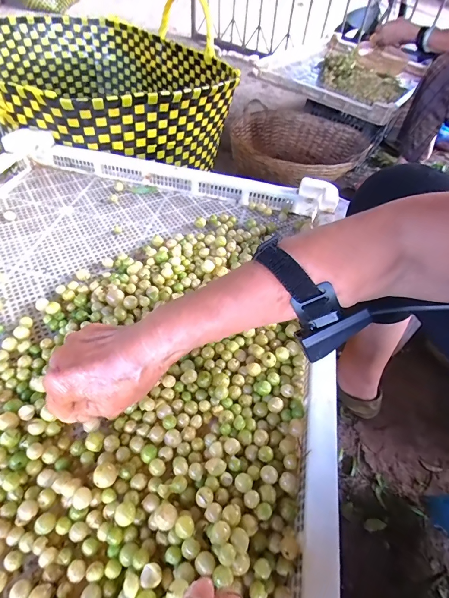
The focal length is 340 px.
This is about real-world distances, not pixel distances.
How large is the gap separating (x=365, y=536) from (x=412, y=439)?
22.9cm

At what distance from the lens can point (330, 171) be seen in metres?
1.21

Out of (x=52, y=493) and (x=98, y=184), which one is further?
(x=98, y=184)

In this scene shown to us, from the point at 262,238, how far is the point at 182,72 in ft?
2.42

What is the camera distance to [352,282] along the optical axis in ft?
0.90

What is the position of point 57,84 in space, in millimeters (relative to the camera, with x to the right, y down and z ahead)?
(-544, -700, 1094)

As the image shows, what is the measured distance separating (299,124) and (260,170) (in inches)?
20.23

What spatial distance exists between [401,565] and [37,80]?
59.74 inches

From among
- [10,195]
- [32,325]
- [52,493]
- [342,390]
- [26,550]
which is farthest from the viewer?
[342,390]

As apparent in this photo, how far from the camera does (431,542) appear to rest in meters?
0.58

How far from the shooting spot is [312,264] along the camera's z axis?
0.877 ft

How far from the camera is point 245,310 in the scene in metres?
0.27

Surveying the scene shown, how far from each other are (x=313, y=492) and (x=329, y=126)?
5.499ft

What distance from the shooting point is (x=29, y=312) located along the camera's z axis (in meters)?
0.44

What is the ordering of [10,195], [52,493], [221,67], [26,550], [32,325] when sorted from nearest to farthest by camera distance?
[26,550] → [52,493] → [32,325] → [10,195] → [221,67]

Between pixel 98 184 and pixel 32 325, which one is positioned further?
pixel 98 184

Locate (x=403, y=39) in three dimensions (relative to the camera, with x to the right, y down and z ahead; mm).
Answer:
(773, -1121, 1446)

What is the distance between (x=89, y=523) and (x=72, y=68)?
1295 mm

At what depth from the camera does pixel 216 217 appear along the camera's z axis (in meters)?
0.58

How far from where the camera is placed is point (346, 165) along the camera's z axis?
122.0cm

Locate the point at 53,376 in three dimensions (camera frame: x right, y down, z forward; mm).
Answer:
(-129, 59, 254)

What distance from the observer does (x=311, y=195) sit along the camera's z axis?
598 millimetres

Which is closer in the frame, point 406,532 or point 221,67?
point 406,532
